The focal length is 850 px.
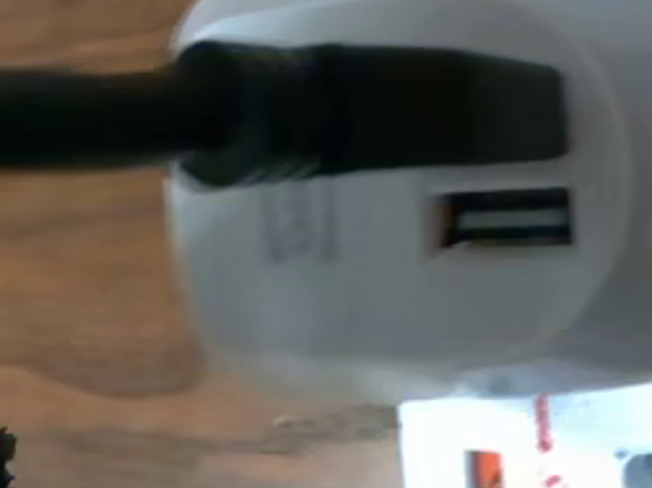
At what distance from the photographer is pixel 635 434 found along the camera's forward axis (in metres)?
0.107

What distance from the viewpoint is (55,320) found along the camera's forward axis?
0.648ft

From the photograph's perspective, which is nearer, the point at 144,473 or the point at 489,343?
the point at 489,343

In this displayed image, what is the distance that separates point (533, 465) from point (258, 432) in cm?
7.1

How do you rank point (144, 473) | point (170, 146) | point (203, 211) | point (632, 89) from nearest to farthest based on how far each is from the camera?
point (170, 146) < point (632, 89) < point (203, 211) < point (144, 473)

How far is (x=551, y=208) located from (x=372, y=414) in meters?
0.090

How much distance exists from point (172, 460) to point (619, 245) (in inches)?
5.27

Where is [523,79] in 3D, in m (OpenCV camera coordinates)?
(0.015, -0.013, 0.064)

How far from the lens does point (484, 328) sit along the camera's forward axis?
0.081 meters

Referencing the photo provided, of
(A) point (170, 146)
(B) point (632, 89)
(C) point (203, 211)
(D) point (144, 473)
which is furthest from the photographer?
(D) point (144, 473)

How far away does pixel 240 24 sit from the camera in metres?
0.092

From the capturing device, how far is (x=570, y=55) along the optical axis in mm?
71

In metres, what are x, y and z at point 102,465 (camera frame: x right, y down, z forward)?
(-0.049, 0.049, 0.196)

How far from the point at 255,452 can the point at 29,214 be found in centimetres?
7.6

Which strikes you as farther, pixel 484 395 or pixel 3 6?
pixel 3 6

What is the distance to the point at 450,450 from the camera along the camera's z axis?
12.1 centimetres

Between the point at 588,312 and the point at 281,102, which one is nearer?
the point at 281,102

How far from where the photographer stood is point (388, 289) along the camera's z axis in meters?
0.085

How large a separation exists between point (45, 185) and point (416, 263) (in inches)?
5.24

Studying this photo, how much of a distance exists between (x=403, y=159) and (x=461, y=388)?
39 mm

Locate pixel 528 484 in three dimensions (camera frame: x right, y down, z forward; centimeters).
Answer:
(2.8, 3.3, 11.6)

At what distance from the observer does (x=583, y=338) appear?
0.253ft

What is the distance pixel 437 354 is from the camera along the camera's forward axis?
0.084 m
